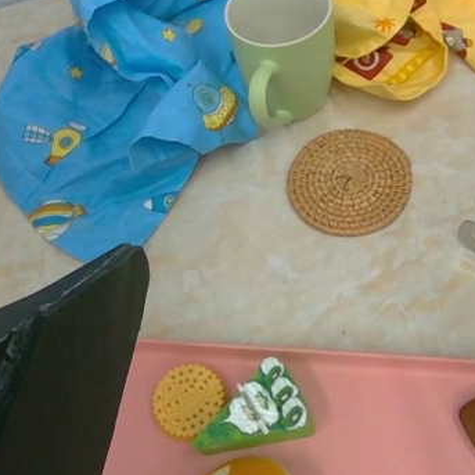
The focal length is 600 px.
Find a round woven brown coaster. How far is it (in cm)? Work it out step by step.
Location: (351, 182)
Endpoints: (287, 182), (411, 182)
Apparent size = 411 − 287 = 124 px
True size ≈ 9.8 cm
Depth = focal length × true size ÷ apparent size = 600 × 9.8 ÷ 124 = 47.4 cm
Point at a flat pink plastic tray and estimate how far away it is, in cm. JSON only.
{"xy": [370, 417], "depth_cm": 37.8}
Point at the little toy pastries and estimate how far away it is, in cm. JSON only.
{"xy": [258, 409], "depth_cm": 35.2}
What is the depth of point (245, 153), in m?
0.50
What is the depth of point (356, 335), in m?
0.41
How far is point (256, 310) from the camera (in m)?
0.43
